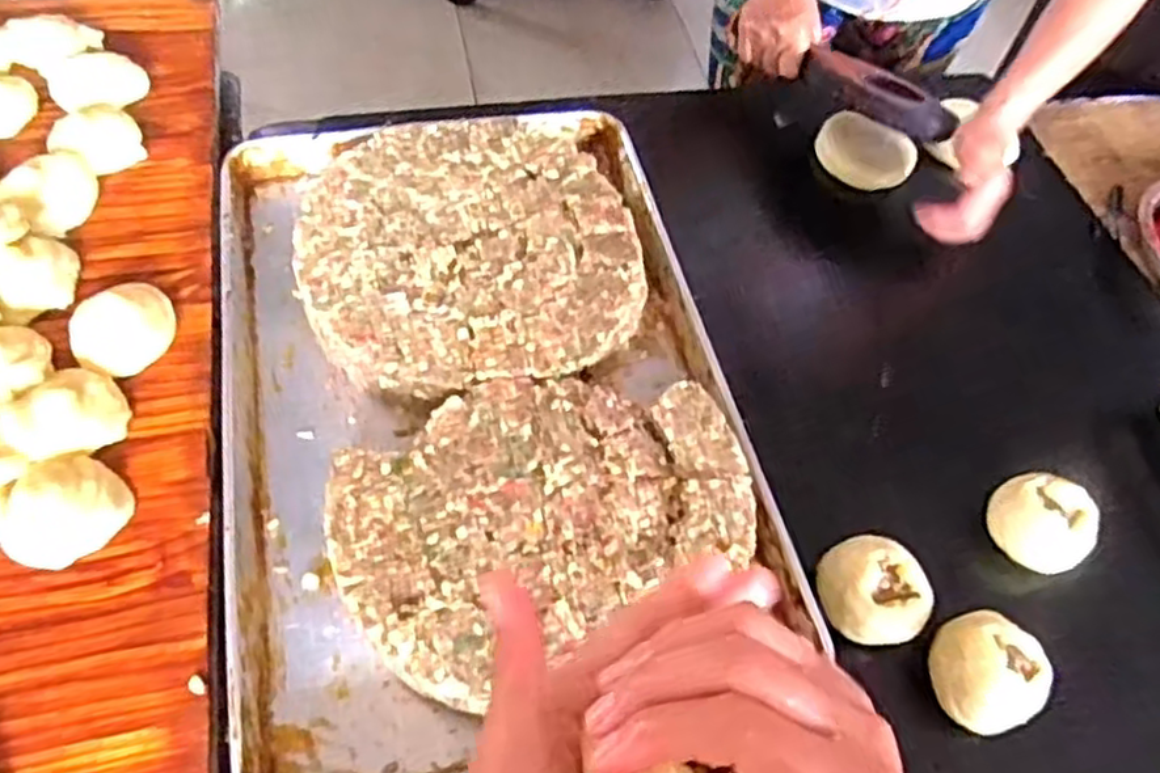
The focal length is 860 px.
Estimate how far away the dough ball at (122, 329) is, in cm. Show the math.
Endpoints: (67, 328), (177, 328)
Physical size ≈ 8.9 cm
Size in the image = 177 - 67 = 110 px
Distance = focal length * physical size / size in the image = 860 * 8.9 / 110 = 69.6 cm
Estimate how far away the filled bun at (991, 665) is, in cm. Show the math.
Endpoints: (928, 671), (1053, 671)
Physical size ≈ 9.0 cm
Size in the image = 1053 - 928 = 125 px
Distance = focal length * physical size / size in the image = 860 * 9.0 / 125 = 61.9 cm
